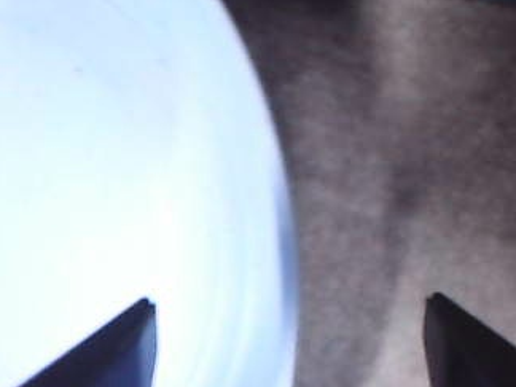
1. Left or right of the claw is the plate at (24, 140)?
Left, that's it.
2. I want to know how far the plate at (24, 140) is from the camera.
The depth is 186 millimeters.
